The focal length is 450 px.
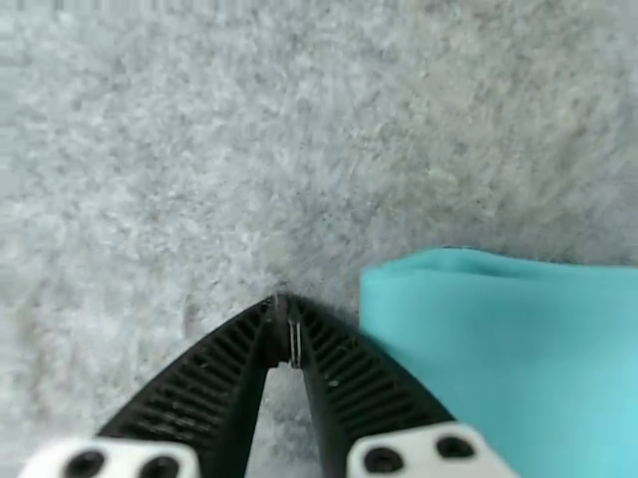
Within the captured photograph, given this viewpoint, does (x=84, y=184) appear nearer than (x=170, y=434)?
No

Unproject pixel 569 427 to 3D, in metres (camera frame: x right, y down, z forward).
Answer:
(0.075, 0.055, 0.130)

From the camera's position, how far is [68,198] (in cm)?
12.5

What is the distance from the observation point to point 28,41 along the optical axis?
116mm

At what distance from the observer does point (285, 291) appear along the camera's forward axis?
0.133 m

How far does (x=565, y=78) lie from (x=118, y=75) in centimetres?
11.8

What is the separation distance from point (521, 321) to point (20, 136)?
143 mm

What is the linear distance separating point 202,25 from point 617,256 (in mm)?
132

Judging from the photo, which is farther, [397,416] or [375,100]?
[375,100]

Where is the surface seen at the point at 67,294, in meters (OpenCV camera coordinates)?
(-0.069, 0.017, 0.131)

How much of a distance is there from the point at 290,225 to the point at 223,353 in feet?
0.136

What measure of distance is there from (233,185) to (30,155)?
0.055 meters

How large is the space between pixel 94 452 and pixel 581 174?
134mm

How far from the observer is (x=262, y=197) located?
0.415 feet

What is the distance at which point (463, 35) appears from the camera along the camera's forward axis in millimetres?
118

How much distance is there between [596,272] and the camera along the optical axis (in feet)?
0.393

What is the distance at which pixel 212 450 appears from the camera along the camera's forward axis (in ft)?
0.253

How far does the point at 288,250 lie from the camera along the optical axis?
13.0 centimetres

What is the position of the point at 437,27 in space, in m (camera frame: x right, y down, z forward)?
(0.034, -0.054, 0.117)

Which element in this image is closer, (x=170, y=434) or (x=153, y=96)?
(x=170, y=434)

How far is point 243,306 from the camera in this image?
0.438ft
